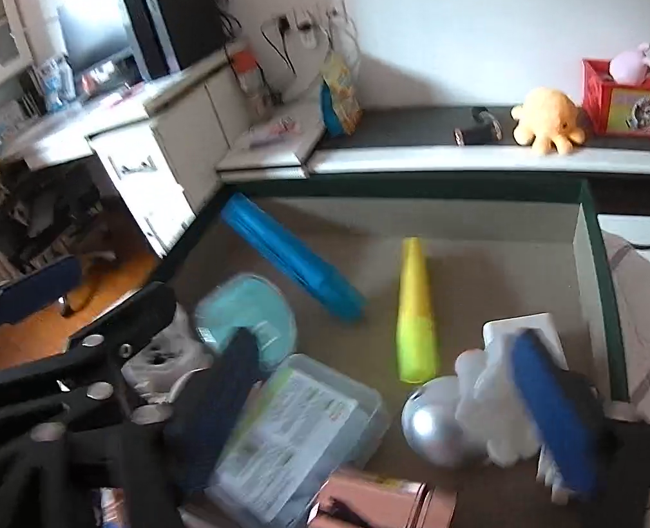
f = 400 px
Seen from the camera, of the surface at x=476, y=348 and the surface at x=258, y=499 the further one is the surface at x=476, y=348.
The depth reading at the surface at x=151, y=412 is 0.08 meters.
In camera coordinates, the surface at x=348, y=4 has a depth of 1.03 meters.
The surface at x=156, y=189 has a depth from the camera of 1.08 meters.
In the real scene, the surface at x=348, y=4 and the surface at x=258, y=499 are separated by 1.25 meters, point to point.
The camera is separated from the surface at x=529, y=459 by 0.16 meters.
